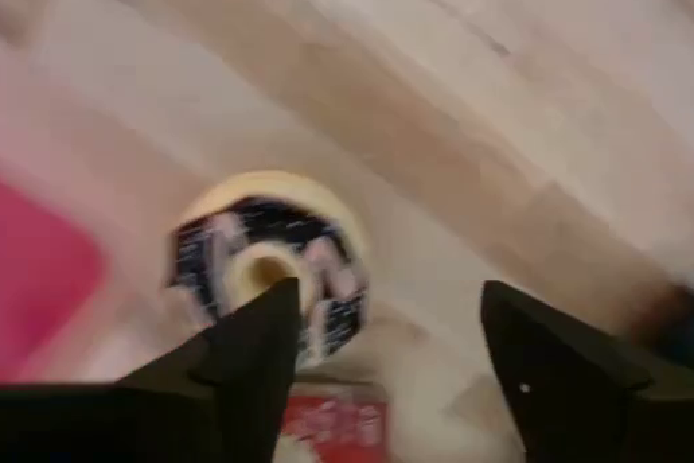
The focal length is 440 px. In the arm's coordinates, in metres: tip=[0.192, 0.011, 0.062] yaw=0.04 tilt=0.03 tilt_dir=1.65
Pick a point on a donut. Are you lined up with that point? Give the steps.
Donut: pixel (268, 271)
Going straight down, the gripper lands at: (377, 204)
Offset right in the image ≈ -0.043 m
Offset up in the image ≈ -0.019 m
Image right, in the arm's axes = (cos(yaw), sin(yaw)) = (cos(0.04), sin(0.04)) = (0.999, 0.040)
Image up, in the arm's axes = (-sin(yaw), cos(yaw)) = (-0.040, 0.999)
Move = offset right × image right + offset up × image up = -0.043 × (0.999, 0.040) + (-0.019) × (-0.040, 0.999) = (-0.042, -0.021) m
Target = tip + move = (0.192, 0.011) + (-0.042, -0.021) = (0.150, -0.010) m
Length of the move = √((-0.042)² + (-0.021)²) = 0.047 m
Lined up (within 0.02 m)? 0.047 ≥ 0.02, so no
